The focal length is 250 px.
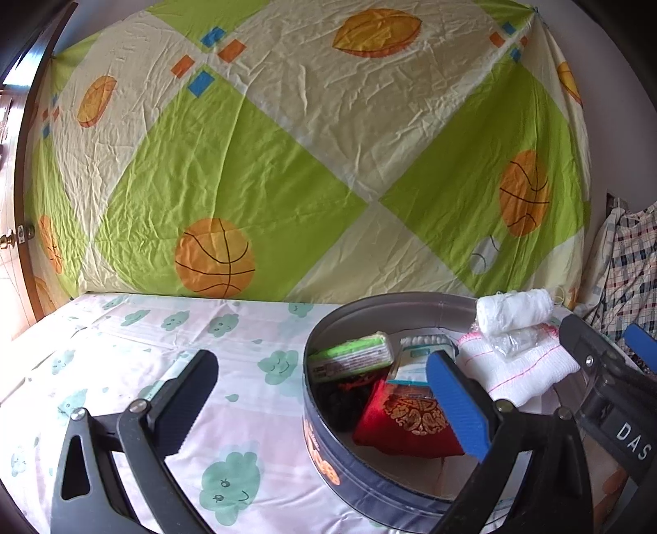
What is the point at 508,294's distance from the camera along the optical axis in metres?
0.180

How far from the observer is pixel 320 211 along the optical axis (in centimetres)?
34.8

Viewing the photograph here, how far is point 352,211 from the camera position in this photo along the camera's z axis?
1.149 feet

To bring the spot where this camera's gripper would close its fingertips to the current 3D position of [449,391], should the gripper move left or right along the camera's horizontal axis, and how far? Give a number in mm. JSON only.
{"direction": "right", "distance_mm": 52}

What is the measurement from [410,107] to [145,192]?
0.442 meters

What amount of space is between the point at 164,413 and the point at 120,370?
0.269m

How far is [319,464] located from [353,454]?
61 millimetres

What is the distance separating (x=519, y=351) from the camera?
16.1 cm

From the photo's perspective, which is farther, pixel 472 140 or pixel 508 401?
pixel 472 140

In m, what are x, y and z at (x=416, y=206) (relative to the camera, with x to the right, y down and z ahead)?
(0.146, -0.115, 0.354)

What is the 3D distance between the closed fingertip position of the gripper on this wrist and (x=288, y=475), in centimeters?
11.3

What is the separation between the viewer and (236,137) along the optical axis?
303 millimetres

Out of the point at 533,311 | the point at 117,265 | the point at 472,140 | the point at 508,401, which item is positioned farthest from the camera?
the point at 117,265

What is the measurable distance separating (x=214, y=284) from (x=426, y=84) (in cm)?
47.7

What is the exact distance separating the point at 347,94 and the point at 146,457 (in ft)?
1.301

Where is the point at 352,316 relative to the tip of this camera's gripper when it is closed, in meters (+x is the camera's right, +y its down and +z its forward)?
(0.035, 0.004, 0.146)

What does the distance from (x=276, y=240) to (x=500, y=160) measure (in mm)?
406

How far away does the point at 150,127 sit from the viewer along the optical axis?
289 mm

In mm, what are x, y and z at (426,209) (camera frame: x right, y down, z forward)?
(164, -112, 358)

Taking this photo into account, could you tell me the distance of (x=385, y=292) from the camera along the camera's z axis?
416mm

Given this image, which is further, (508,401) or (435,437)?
(435,437)

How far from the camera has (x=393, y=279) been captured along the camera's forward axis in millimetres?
407

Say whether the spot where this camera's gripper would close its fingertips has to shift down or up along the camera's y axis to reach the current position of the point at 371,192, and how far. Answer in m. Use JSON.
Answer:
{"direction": "up", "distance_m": 0.160}

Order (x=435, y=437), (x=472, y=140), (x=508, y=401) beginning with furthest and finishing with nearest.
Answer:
(x=472, y=140), (x=435, y=437), (x=508, y=401)

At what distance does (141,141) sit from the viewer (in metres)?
0.297

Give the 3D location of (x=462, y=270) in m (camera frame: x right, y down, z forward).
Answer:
(0.245, -0.019, 0.384)

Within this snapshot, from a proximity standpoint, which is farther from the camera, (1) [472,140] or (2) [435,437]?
(1) [472,140]
